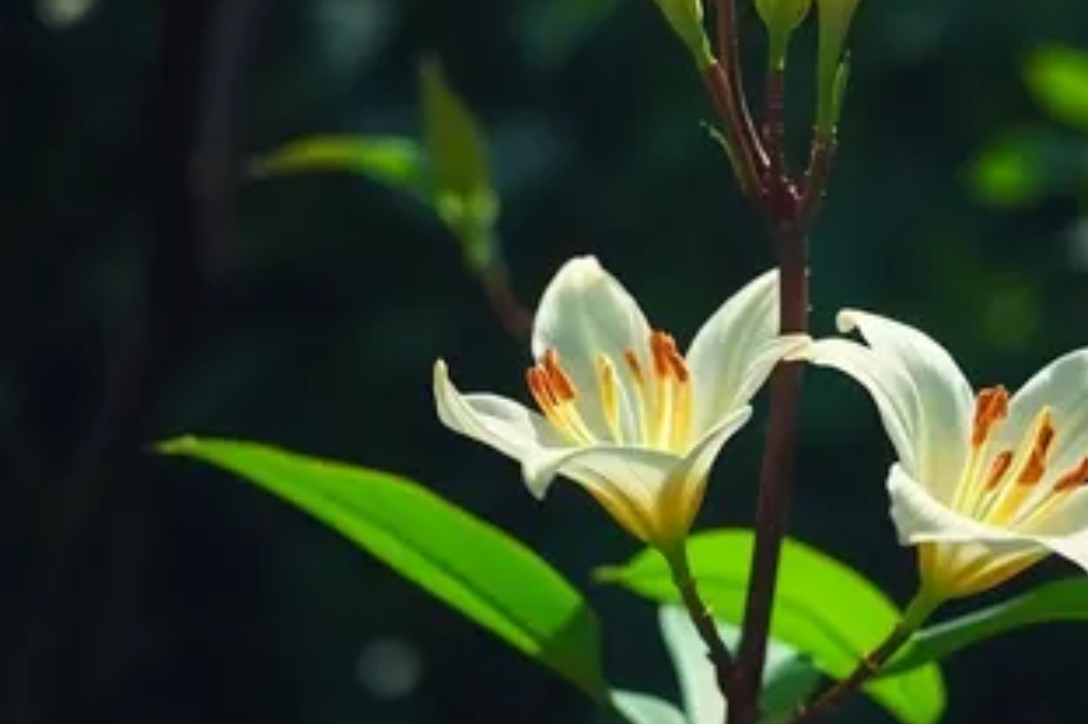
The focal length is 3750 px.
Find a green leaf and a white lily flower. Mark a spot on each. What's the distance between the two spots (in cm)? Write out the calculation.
Green leaf: at (428, 550), depth ≈ 92.5 cm
White lily flower: at (1019, 463), depth ≈ 91.8 cm
Difference across the image ≈ 14.7 cm
Depth difference = 92.5 - 91.8 = 0.7 cm
Distance = √(difference across the image² + depth difference²) = √(14.7² + 0.7²) = 14.7 cm
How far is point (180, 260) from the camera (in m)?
1.226
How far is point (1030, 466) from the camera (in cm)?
91.0
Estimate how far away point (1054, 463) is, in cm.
91.6
